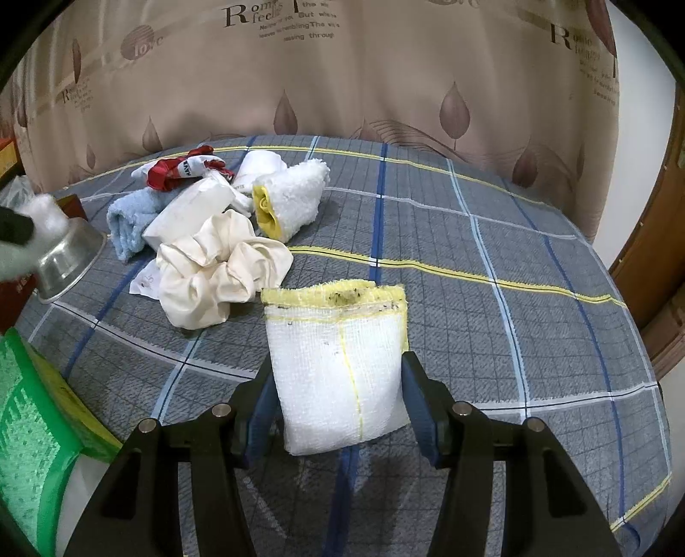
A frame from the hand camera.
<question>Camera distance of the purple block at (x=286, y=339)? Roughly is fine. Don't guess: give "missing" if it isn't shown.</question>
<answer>missing</answer>
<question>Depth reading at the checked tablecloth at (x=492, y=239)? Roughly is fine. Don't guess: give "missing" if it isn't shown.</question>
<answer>About 237 mm.</answer>
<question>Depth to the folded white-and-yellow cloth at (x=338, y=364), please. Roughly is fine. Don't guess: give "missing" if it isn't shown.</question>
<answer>About 97 mm.</answer>
